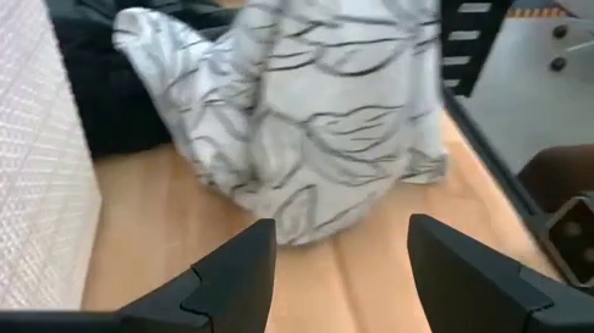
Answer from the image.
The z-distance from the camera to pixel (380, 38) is 7 inches.
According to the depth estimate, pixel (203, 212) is 11 inches from the camera.
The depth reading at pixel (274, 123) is 8 inches.
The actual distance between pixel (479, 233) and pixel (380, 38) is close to 6 inches.
